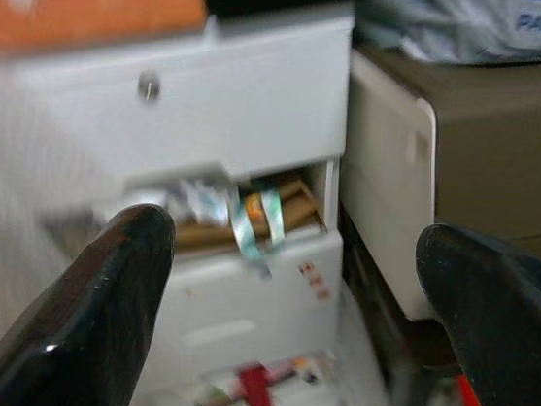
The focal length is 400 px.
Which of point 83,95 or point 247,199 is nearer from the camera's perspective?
point 83,95

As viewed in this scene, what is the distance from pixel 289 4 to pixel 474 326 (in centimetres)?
35.7

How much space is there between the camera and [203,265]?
560 millimetres

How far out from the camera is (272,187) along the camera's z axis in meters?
0.538

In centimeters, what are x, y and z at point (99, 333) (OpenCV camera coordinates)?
(-2.6, 2.0, 6.1)

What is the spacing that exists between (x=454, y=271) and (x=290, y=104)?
377mm

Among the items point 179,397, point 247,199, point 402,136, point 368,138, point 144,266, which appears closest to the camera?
point 144,266

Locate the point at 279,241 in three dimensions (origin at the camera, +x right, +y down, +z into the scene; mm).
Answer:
(12, 52, 536)

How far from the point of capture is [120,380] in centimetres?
7.0

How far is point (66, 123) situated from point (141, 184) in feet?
0.329

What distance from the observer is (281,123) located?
1.482 ft

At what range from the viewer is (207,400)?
0.807 m

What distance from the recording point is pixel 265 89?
0.423m

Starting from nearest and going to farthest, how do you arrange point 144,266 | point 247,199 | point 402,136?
point 144,266 < point 402,136 < point 247,199

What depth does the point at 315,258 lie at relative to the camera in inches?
23.50

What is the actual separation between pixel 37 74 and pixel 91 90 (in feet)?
0.148

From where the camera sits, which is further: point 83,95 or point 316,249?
point 316,249

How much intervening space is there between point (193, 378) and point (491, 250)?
73.9cm

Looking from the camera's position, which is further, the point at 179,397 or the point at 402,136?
the point at 179,397

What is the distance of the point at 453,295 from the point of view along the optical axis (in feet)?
0.280

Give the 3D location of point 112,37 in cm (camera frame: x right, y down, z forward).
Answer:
(-14.1, -14.7, 35.4)

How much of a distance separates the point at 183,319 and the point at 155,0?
17.43 inches

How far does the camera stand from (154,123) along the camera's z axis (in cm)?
41.4
